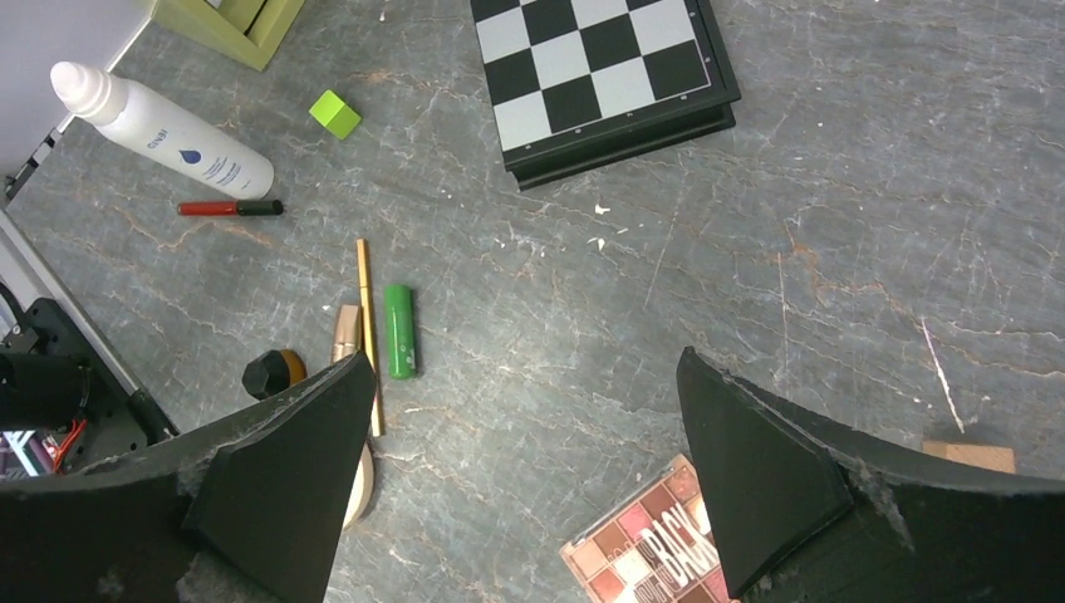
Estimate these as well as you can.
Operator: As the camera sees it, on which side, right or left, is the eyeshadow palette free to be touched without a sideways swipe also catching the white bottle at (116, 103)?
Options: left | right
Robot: right
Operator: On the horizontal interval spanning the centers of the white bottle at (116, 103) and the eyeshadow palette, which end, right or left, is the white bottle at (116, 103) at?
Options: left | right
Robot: left
